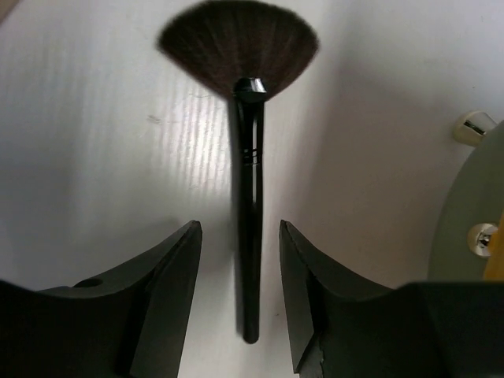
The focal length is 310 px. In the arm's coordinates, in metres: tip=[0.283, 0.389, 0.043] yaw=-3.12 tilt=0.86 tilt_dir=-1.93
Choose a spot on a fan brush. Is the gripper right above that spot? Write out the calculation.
Fan brush: pixel (246, 49)
Where the gripper would land: (222, 218)
Error right in the picture ≈ 0.008 m
Error up in the picture ≈ 0.089 m
Picture right, in the arm's axes = (cos(yaw), sin(yaw)) = (cos(-3.12), sin(-3.12)) = (-1.000, -0.022)
Picture up, in the arm's axes = (-sin(yaw), cos(yaw)) = (0.022, -1.000)
Move = error right × picture right + error up × picture up = 0.008 × (-1.000, -0.022) + 0.089 × (0.022, -1.000) = (-0.006, -0.089) m
Goal = tip + move = (0.283, 0.389) + (-0.006, -0.089) = (0.277, 0.300) m
Distance to move = √((-0.006)² + (-0.089)²) = 0.089 m
Lined up (within 0.02 m)? 0.089 ≥ 0.02, so no
